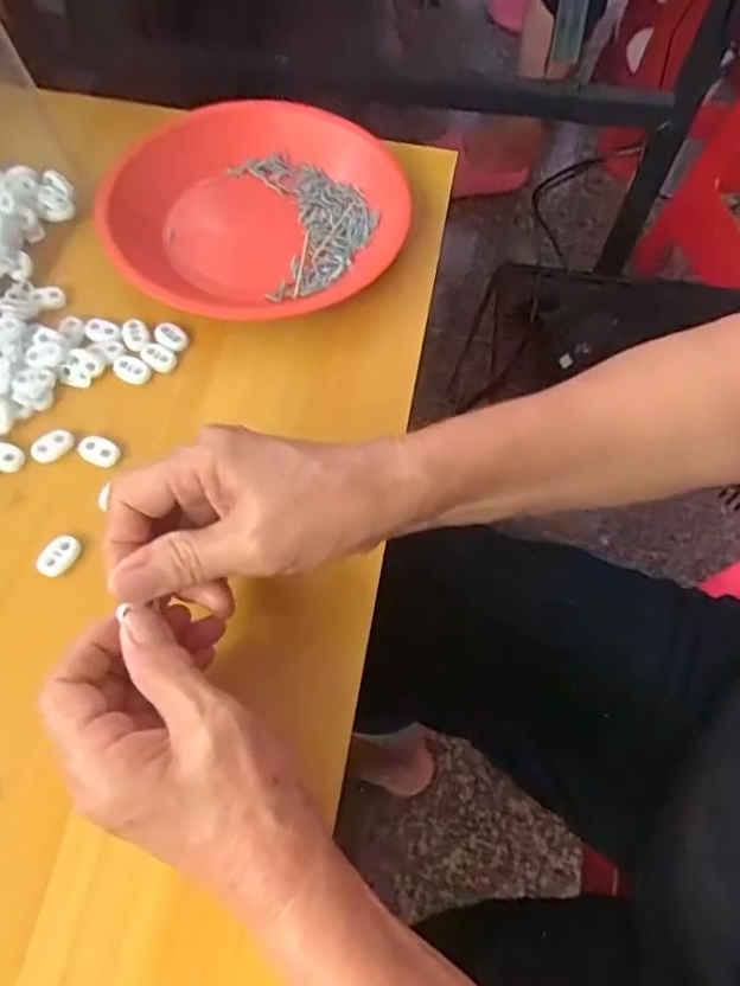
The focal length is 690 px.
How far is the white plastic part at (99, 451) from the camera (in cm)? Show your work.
Edge pixels: (79, 441), (118, 461)
Real size ≈ 2.4 cm
Size in pixels = √((118 - 79)² + (461 - 441)²) = 44 px
Depth = focal length · real size / size in pixels = 690 · 2.4 / 44 = 37.6 cm
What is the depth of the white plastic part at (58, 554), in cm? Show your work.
Edge pixels: (75, 536), (43, 576)
Real size ≈ 2.6 cm
Size in pixels = √((75 - 43)² + (576 - 536)²) = 51 px
Depth = focal length · real size / size in pixels = 690 · 2.6 / 51 = 35.2 cm
